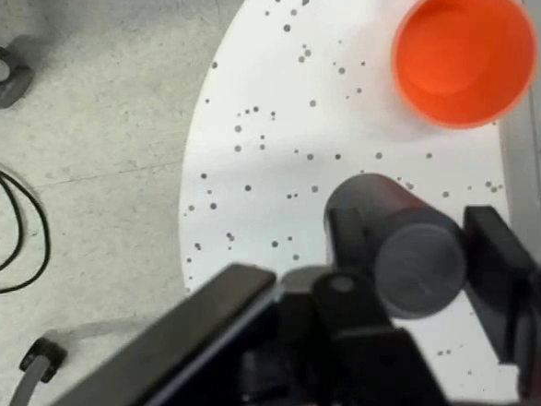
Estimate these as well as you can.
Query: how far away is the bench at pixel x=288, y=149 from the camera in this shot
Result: The depth at the bench at pixel x=288, y=149 is 313mm.
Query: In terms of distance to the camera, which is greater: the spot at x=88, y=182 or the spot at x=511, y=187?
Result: Between the spot at x=88, y=182 and the spot at x=511, y=187, the more distant from the lens is the spot at x=88, y=182.
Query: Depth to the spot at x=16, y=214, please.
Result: The spot at x=16, y=214 appears at a camera distance of 933mm.
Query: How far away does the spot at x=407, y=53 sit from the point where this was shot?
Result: Seen from the camera, the spot at x=407, y=53 lies at a depth of 295mm.
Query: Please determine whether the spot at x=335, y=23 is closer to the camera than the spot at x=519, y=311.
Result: no
